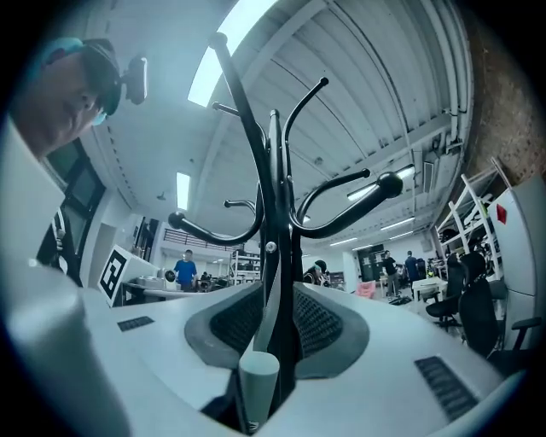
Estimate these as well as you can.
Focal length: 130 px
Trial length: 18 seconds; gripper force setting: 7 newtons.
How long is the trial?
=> The trial is 18 seconds long.
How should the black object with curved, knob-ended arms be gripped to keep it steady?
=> Firmly by its central post
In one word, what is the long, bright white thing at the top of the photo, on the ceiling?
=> Light
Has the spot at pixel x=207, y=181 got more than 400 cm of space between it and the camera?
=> No
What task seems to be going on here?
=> The gripper seems to be handling or approaching a black rack with curved arms at a white table.
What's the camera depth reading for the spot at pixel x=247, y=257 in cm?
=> 409
